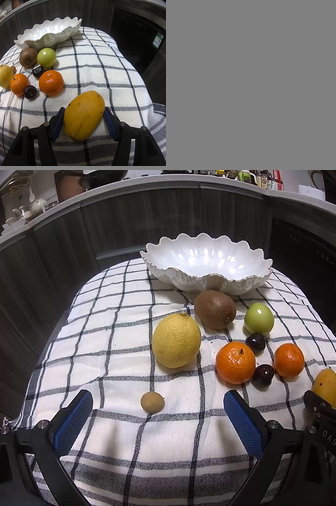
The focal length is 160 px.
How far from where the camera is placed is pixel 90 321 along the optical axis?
261mm

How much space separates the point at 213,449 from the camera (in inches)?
4.71

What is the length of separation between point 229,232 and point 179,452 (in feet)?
3.04

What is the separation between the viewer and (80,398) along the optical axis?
8.5cm

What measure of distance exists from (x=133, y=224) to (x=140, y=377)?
2.574ft

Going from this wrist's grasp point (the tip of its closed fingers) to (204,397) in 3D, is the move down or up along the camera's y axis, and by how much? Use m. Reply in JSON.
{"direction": "down", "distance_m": 0.022}

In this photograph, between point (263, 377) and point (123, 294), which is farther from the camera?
point (123, 294)

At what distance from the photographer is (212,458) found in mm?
114

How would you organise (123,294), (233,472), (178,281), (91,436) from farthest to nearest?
(123,294)
(178,281)
(91,436)
(233,472)

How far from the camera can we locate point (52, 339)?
84.8cm

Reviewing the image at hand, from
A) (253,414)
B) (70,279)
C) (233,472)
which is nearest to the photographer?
(253,414)

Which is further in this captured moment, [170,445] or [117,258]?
[117,258]

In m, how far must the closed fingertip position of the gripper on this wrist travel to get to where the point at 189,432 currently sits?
0.06

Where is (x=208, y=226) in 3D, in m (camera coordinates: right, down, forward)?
(0.217, -0.577, 0.656)

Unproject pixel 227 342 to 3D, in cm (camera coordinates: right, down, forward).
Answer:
(8.1, 0.6, 20.8)

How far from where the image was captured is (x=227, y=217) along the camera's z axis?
1.985 ft

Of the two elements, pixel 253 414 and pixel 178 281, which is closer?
pixel 253 414

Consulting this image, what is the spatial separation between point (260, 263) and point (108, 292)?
354 millimetres

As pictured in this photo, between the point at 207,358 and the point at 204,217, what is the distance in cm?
77.7

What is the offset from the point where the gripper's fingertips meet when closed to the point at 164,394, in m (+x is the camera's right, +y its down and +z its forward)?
(0.005, 0.020, 0.037)

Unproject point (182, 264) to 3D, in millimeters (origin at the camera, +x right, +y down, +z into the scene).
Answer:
(40, -191, 381)

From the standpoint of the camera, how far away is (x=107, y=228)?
25.06 inches

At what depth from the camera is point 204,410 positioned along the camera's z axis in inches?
5.89

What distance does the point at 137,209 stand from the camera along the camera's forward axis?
0.58 m

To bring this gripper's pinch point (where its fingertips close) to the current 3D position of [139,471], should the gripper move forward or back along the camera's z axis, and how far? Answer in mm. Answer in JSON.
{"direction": "back", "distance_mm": 20}

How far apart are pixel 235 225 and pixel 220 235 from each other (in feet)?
0.36

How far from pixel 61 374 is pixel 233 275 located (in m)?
0.40
